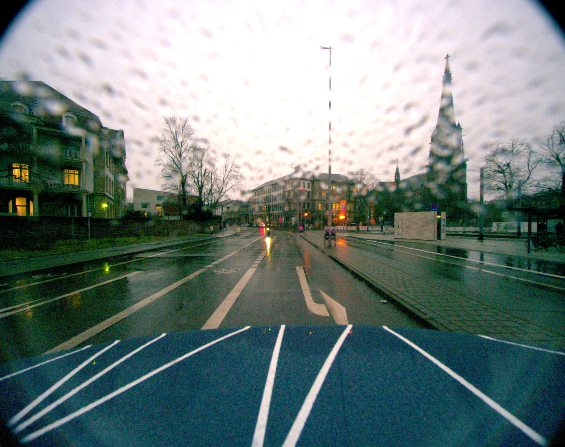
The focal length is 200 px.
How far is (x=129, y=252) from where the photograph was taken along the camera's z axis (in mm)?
12211

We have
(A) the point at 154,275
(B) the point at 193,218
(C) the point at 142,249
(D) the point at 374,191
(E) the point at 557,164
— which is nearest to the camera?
(A) the point at 154,275

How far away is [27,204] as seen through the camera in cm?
3034

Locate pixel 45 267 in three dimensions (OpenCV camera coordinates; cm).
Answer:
(-975, 170, 813)

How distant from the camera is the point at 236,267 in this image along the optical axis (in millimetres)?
7993

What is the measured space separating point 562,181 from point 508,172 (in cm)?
747

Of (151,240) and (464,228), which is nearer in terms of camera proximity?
(151,240)

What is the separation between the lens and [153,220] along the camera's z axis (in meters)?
26.2

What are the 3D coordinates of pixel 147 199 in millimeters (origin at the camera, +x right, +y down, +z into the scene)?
(-53090, -10137, 77290)

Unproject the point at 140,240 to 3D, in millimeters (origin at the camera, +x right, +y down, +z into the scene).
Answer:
(-13339, 1349, 18454)

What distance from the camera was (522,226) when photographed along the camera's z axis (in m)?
30.9

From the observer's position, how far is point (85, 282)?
21.0 ft

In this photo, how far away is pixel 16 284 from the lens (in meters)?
6.38

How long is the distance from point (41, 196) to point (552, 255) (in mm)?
51587

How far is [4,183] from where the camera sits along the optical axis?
2600cm

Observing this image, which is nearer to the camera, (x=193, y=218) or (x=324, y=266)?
(x=324, y=266)

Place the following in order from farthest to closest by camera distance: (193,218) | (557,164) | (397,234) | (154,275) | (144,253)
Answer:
(557,164) → (193,218) → (397,234) → (144,253) → (154,275)

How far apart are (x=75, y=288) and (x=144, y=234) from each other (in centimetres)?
2292

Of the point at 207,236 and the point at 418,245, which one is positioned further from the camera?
the point at 207,236

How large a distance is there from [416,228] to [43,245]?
1175 inches

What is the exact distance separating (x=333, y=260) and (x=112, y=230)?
26.2 m

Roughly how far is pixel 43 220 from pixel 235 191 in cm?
2411

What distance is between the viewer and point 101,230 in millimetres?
22191
